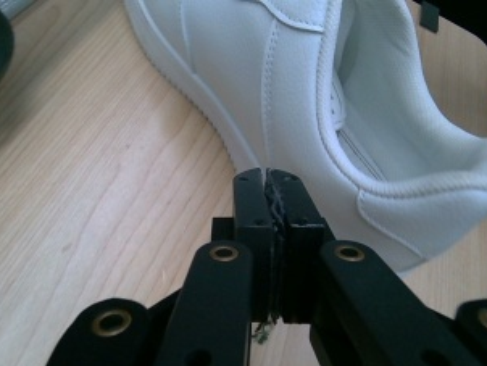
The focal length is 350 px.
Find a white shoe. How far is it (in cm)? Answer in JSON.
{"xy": [295, 71], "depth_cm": 15.0}
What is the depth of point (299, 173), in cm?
16.1
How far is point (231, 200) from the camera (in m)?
0.20
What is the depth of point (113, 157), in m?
0.20
